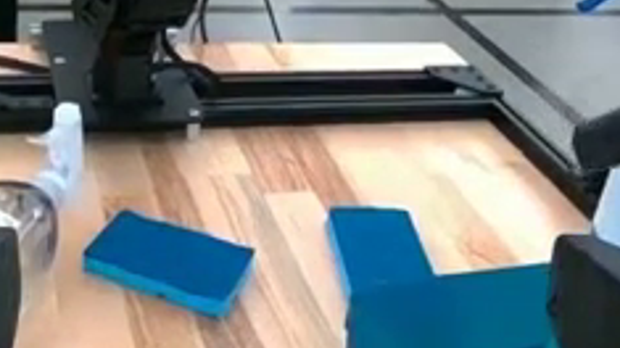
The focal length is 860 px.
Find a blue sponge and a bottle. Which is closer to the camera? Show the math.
Blue sponge: pixel (151, 257), depth ≈ 60.1 cm
Bottle: pixel (11, 204), depth ≈ 54.0 cm
Compare the depths: 54.0 < 60.1
Answer: bottle
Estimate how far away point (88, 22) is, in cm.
73.8
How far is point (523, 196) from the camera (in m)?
0.742
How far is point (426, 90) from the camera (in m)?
0.893
